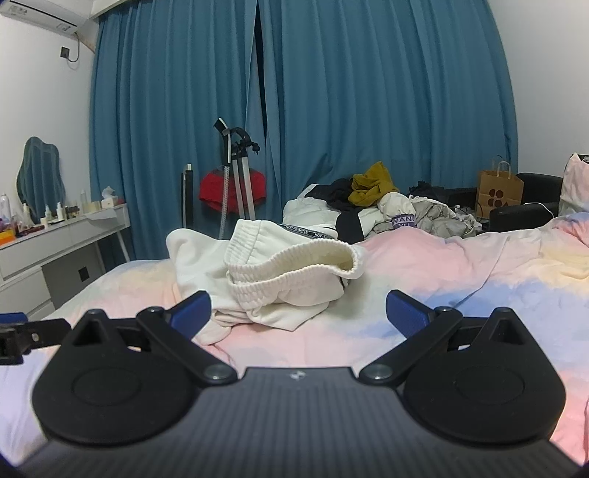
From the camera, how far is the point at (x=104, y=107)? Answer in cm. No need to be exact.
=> about 159 centimeters
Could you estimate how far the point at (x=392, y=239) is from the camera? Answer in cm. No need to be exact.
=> about 62 centimeters
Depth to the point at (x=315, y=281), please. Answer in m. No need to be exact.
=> about 0.36 meters
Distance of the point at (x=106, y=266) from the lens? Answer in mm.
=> about 1727 millimeters
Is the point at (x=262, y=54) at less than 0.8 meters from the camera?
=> no
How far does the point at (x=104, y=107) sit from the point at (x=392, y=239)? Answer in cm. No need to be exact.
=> about 224 centimeters
